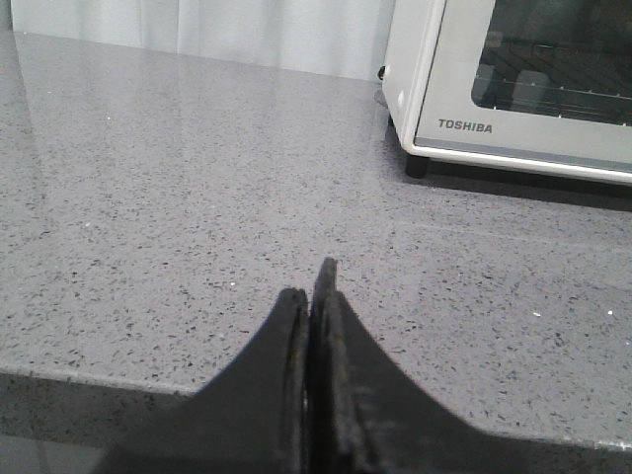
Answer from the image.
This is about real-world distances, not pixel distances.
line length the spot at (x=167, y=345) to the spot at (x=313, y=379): 12.0cm.
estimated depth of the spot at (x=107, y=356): 19.4cm.
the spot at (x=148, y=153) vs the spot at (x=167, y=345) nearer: The spot at (x=167, y=345).
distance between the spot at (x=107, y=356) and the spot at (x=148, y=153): 22.3cm.
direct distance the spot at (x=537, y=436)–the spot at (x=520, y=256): 14.3cm.
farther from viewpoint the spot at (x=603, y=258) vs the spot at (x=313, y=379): The spot at (x=603, y=258).
